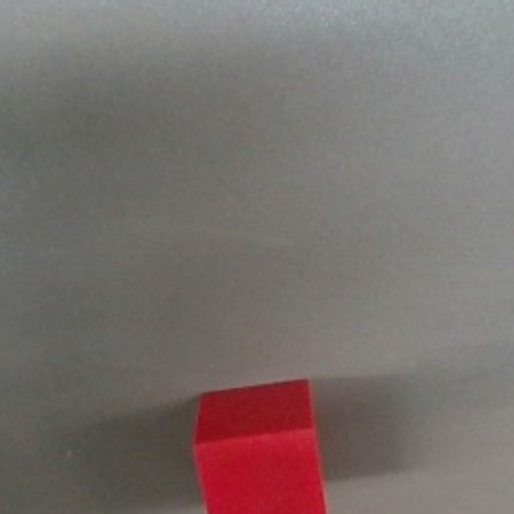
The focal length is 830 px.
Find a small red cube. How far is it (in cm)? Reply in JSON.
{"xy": [261, 472], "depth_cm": 23.6}
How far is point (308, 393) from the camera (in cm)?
25.4
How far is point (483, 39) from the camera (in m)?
0.225
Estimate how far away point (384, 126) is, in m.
0.233
